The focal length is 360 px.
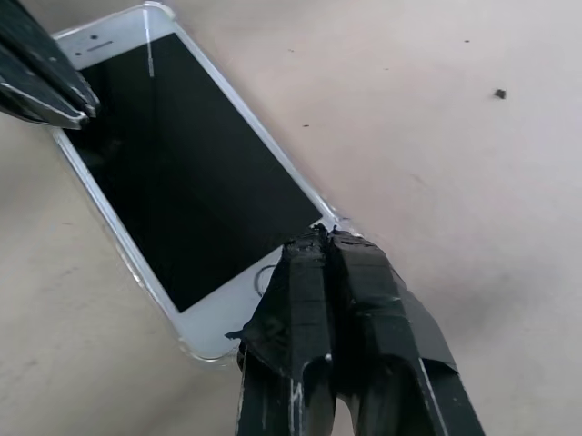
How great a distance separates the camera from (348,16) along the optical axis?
0.13m

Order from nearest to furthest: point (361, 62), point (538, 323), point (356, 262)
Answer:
point (356, 262), point (538, 323), point (361, 62)

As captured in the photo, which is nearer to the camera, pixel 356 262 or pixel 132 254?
pixel 356 262

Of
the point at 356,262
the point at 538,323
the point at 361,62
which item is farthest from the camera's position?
the point at 361,62

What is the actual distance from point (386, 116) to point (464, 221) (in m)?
0.04

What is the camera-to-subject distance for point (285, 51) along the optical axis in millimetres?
128

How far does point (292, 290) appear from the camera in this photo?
66 millimetres

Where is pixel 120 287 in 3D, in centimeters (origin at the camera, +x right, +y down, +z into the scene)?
(-4.7, 2.0, 10.0)

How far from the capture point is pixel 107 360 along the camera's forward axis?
94 mm

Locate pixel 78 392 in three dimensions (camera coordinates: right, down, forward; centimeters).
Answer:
(-5.4, 4.6, 9.3)

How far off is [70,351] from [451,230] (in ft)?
0.37

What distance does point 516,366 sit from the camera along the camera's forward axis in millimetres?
92

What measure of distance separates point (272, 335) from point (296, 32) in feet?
0.37

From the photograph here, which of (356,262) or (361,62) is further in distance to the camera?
(361,62)

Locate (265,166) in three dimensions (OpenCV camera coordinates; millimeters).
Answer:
(-6, -16, 114)

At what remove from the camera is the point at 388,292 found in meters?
0.06

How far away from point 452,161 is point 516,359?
0.194 feet

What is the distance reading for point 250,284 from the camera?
0.329ft

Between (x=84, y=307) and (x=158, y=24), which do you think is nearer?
(x=84, y=307)

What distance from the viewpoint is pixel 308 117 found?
119 millimetres

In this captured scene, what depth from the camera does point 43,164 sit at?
0.360 ft

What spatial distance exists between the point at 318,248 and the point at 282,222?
0.03m
